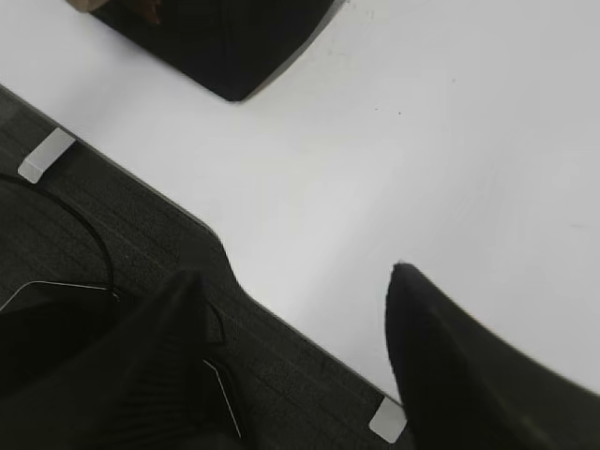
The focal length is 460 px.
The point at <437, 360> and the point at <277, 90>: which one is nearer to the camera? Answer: The point at <437, 360>.
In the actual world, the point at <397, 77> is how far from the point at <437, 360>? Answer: 13.2 inches.
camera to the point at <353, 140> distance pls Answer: 14.4 inches.
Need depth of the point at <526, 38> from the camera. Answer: 15.8 inches.
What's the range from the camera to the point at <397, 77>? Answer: 15.2 inches.
